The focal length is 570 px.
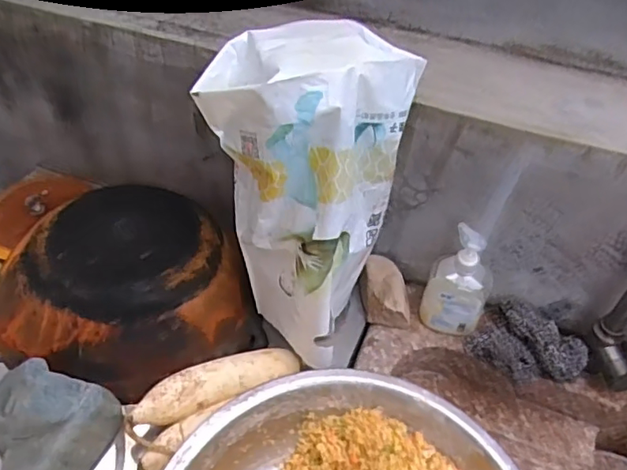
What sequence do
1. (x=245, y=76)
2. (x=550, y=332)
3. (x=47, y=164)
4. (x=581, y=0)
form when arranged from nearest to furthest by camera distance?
(x=245, y=76)
(x=581, y=0)
(x=550, y=332)
(x=47, y=164)

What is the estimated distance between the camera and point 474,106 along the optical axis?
25.35 inches

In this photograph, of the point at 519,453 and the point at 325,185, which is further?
the point at 519,453

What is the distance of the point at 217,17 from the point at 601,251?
0.572 meters

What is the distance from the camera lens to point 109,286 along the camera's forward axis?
66.8cm

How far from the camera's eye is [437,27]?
71.2 centimetres

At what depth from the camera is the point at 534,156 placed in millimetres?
636

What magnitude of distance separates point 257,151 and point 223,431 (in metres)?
0.299

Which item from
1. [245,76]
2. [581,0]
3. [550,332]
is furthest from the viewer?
[550,332]

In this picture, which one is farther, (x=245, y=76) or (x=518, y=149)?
(x=518, y=149)

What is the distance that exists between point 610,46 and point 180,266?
22.41 inches

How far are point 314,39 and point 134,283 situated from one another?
1.164 ft

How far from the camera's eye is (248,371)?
27.25 inches

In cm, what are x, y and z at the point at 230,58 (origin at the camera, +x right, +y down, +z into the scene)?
(-7.8, -16.7, 53.7)

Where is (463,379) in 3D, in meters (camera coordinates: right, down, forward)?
(0.217, 0.209, 0.821)

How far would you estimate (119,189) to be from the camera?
0.790 meters

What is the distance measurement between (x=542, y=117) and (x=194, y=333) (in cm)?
48.1

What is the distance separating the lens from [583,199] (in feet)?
2.141

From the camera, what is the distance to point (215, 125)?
0.538 meters

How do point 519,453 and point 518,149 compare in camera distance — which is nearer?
point 518,149

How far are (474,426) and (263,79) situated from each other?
416 mm

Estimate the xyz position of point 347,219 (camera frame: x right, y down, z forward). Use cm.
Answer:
(3.6, -1.6, 59.1)

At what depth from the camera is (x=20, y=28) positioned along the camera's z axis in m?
0.799
